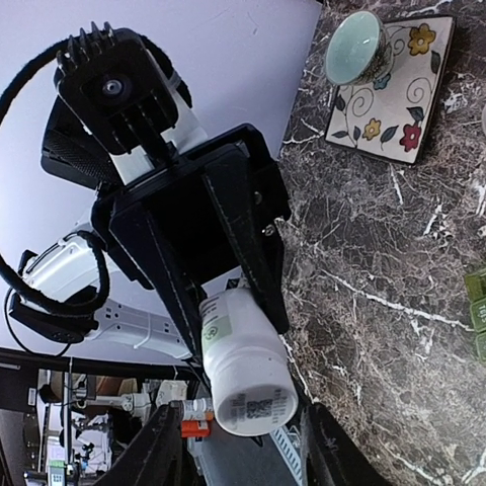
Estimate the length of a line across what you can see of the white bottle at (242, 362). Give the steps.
Actual size ≈ 2.7 cm
Endpoints: (206, 370), (286, 353)
Size in pixels = √((286 - 206)² + (370 - 353)²) = 82 px
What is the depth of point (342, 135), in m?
0.496
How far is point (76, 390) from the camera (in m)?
0.930
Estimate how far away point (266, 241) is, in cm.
17.5
